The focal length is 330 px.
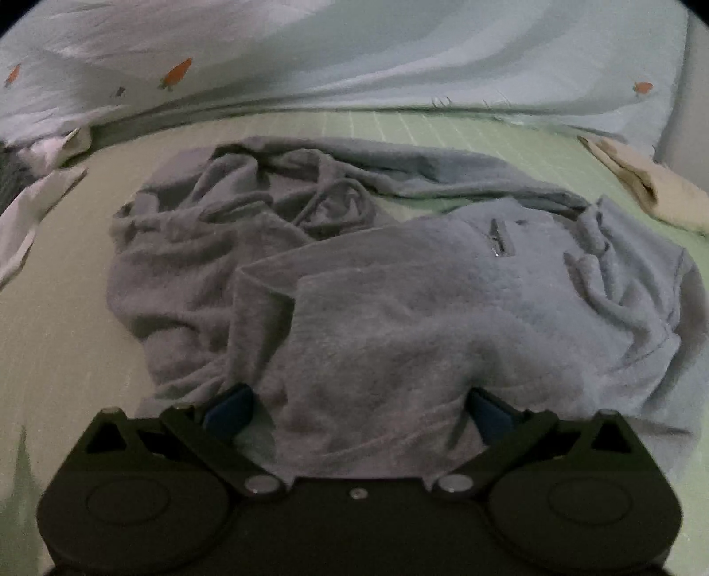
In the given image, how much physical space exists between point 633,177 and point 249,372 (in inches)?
23.37

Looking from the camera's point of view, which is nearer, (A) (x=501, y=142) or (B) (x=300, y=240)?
(B) (x=300, y=240)

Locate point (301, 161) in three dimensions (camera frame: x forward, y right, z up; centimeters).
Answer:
(26.3, -5.3, 12.9)

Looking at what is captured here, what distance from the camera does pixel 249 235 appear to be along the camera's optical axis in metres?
0.164

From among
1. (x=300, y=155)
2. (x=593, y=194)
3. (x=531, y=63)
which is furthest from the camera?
(x=531, y=63)

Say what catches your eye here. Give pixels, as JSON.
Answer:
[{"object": "folded beige cloth", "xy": [652, 191]}]

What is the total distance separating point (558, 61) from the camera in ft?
1.252

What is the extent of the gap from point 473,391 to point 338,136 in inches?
14.46

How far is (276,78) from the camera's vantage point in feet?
1.331

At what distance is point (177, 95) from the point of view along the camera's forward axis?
39.3 cm

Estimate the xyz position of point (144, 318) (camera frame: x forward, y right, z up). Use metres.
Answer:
(0.150, -0.119, -0.005)

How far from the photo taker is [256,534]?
4.1cm

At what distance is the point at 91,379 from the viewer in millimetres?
152

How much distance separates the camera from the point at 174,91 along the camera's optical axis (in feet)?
1.261

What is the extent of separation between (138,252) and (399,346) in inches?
6.49

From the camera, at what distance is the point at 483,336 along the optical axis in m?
0.120

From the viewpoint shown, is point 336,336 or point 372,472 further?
point 336,336

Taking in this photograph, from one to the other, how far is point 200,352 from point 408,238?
11.3 centimetres
